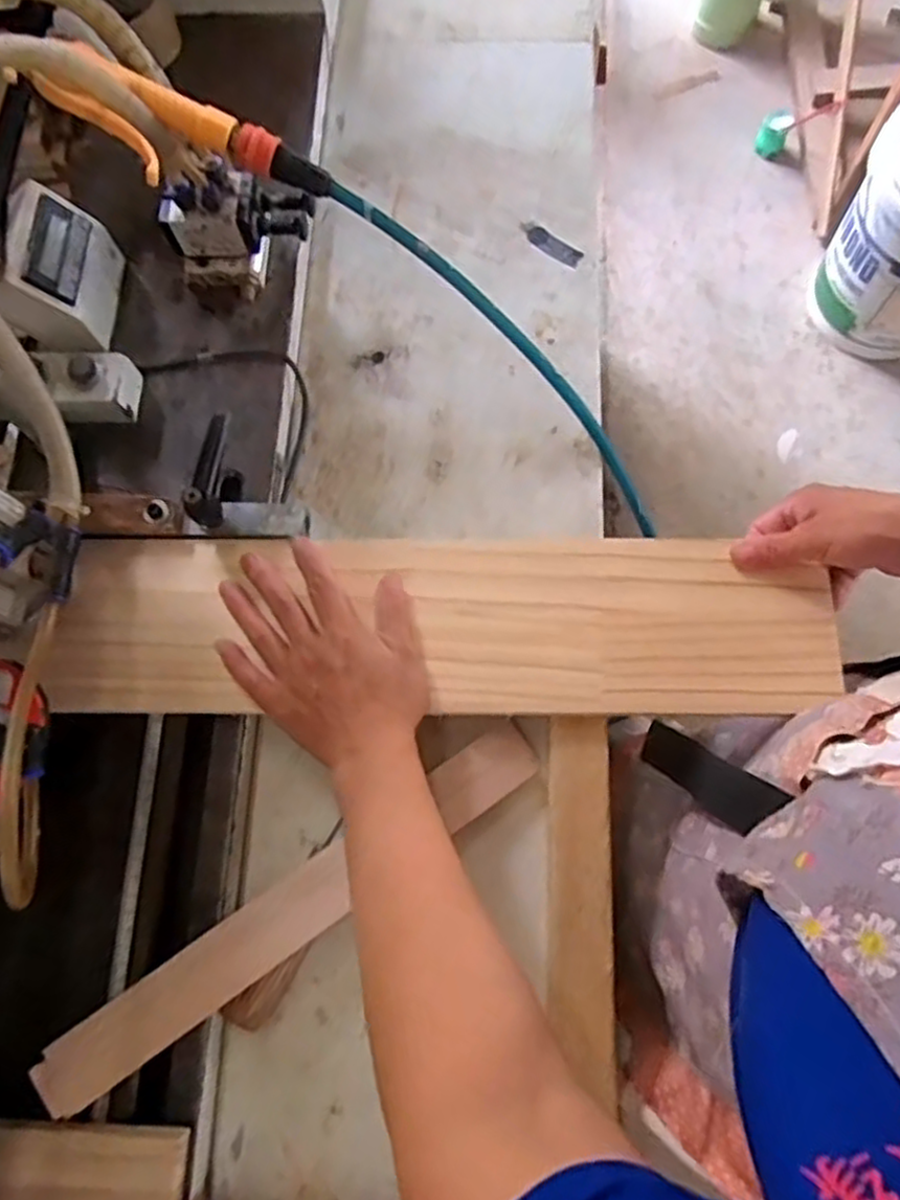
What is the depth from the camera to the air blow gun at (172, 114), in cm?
46.9
